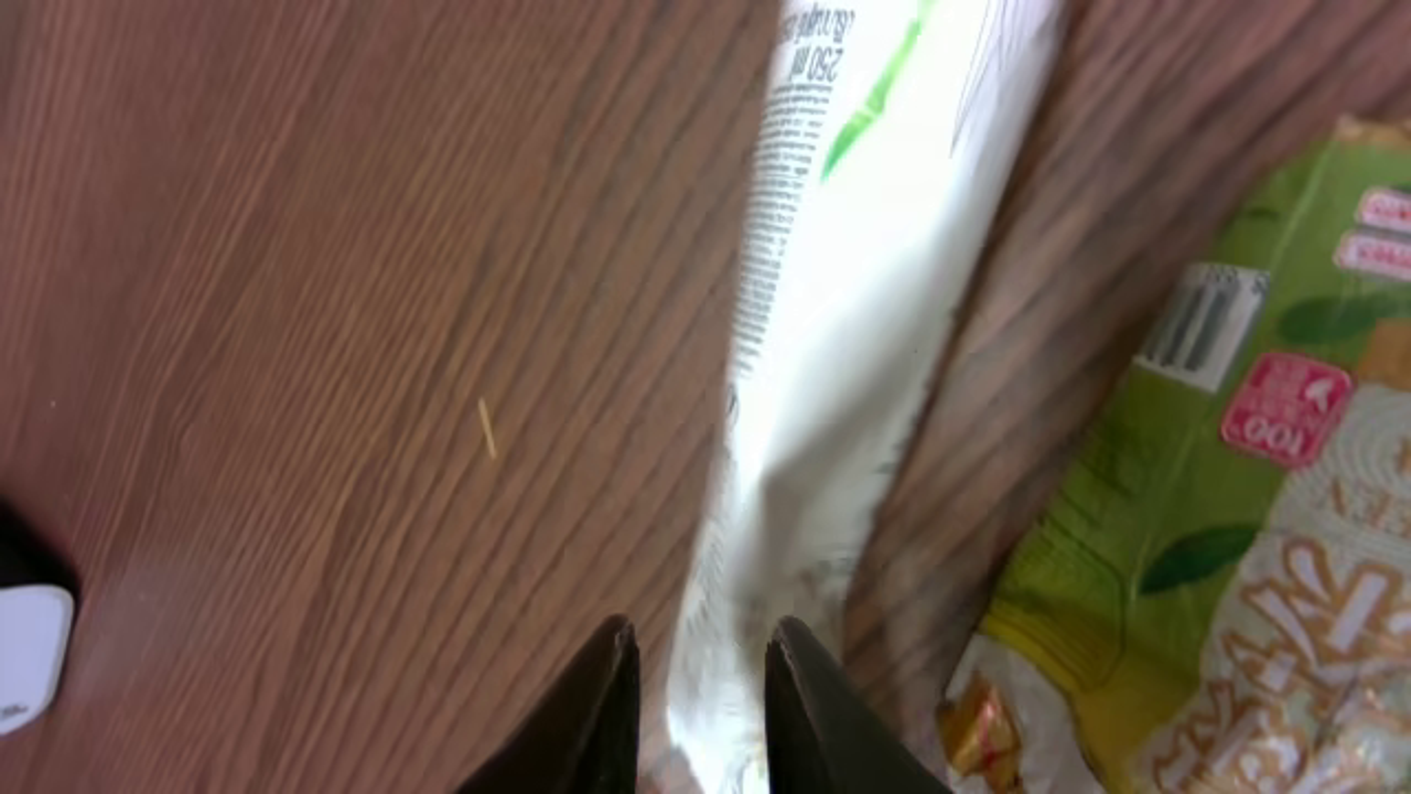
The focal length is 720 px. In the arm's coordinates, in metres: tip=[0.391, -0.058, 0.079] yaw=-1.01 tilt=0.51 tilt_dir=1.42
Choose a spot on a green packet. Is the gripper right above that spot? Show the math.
Green packet: pixel (1187, 660)
Spot straight below the gripper: (823, 521)
Offset right in the image ≈ 0.065 m
Offset up in the image ≈ -0.010 m
Image right, in the arm's axes = (cos(yaw), sin(yaw)) = (cos(-1.01), sin(-1.01)) = (0.532, -0.847)
Image up, in the arm's axes = (-sin(yaw), cos(yaw)) = (0.847, 0.532)
Move = offset right * image right + offset up * image up = 0.065 * (0.532, -0.847) + (-0.010) * (0.847, 0.532) = (0.026, -0.060) m
Target = tip + move = (0.391, -0.058) + (0.026, -0.060) = (0.417, -0.118) m
Length of the move = sqrt(0.026^2 + (-0.060)^2) = 0.065 m
Lined up (within 0.02 m)? 0.065 >= 0.02, so no
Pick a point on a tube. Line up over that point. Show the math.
Tube: pixel (905, 89)
Spot straight below the gripper: (823, 521)
Offset right in the image ≈ 0.017 m
Offset up in the image ≈ 0.086 m
Image right, in the arm's axes = (cos(yaw), sin(yaw)) = (cos(-1.01), sin(-1.01)) = (0.532, -0.847)
Image up, in the arm's axes = (-sin(yaw), cos(yaw)) = (0.847, 0.532)
Move = offset right * image right + offset up * image up = 0.017 * (0.532, -0.847) + 0.086 * (0.847, 0.532) = (0.082, 0.031) m
Target = tip + move = (0.391, -0.058) + (0.082, 0.031) = (0.473, -0.027) m
Length of the move = sqrt(0.082^2 + 0.031^2) = 0.088 m
Lined up to begin with (within 0.02 m)? 0.088 >= 0.02, so no
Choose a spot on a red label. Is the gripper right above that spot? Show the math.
Red label: pixel (1295, 393)
Spot straight below the gripper: (823, 521)
Offset right in the image ≈ 0.076 m
Offset up in the image ≈ 0.034 m
Image right, in the arm's axes = (cos(yaw), sin(yaw)) = (cos(-1.01), sin(-1.01)) = (0.532, -0.847)
Image up, in the arm's axes = (-sin(yaw), cos(yaw)) = (0.847, 0.532)
Move = offset right * image right + offset up * image up = 0.076 * (0.532, -0.847) + 0.034 * (0.847, 0.532) = (0.069, -0.046) m
Target = tip + move = (0.391, -0.058) + (0.069, -0.046) = (0.460, -0.104) m
Length of the move = sqrt(0.069^2 + (-0.046)^2) = 0.083 m
Lined up (within 0.02 m)? 0.083 >= 0.02, so no
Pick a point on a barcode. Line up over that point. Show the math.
Barcode: pixel (1202, 327)
Spot straight below the gripper: (823, 521)
Offset right in the image ≈ 0.066 m
Offset up in the image ≈ 0.043 m
Image right, in the arm's axes = (cos(yaw), sin(yaw)) = (cos(-1.01), sin(-1.01)) = (0.532, -0.847)
Image up, in the arm's axes = (-sin(yaw), cos(yaw)) = (0.847, 0.532)
Move = offset right * image right + offset up * image up = 0.066 * (0.532, -0.847) + 0.043 * (0.847, 0.532) = (0.072, -0.033) m
Target = tip + move = (0.391, -0.058) + (0.072, -0.033) = (0.463, -0.091) m
Length of the move = sqrt(0.072^2 + (-0.033)^2) = 0.079 m
Lined up to begin with (within 0.02 m)? 0.079 >= 0.02, so no
